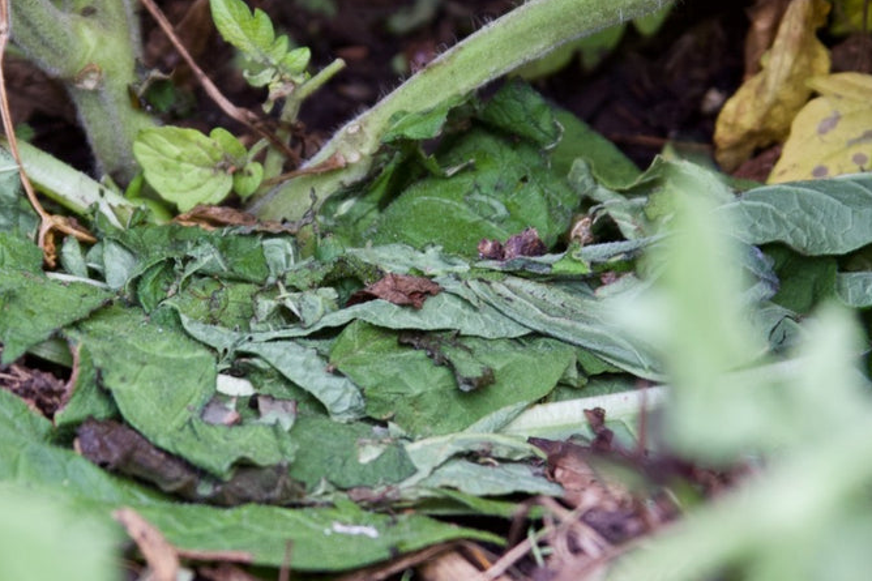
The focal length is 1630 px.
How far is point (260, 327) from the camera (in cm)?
57.9
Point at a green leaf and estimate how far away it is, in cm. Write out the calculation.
Position in the image: (304, 533)
Opposite edges: (136, 509), (501, 541)
Apparent size = √((501 − 136)² + (541 − 509)²) = 366 px
Actual size ≈ 11.1 cm
Depth = focal length × actual size ÷ apparent size = 1630 × 11.1 ÷ 366 = 49.4 cm
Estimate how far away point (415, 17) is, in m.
0.822
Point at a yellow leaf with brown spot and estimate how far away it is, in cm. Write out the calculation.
Position in the image: (774, 84)
Opposite edges: (725, 169), (824, 0)
Apparent size = √((824 − 725)² + (169 − 0)²) = 196 px
Actual size ≈ 8.5 cm
Depth = focal length × actual size ÷ apparent size = 1630 × 8.5 ÷ 196 = 70.7 cm
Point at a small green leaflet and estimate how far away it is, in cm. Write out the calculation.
Position in the image: (196, 165)
Opposite edges: (135, 153), (263, 176)
Apparent size = √((263 − 135)² + (176 − 153)²) = 130 px
Actual size ≈ 5.0 cm
Depth = focal length × actual size ÷ apparent size = 1630 × 5.0 ÷ 130 = 62.7 cm
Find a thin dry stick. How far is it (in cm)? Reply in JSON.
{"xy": [209, 82], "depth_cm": 64.5}
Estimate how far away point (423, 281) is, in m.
0.581
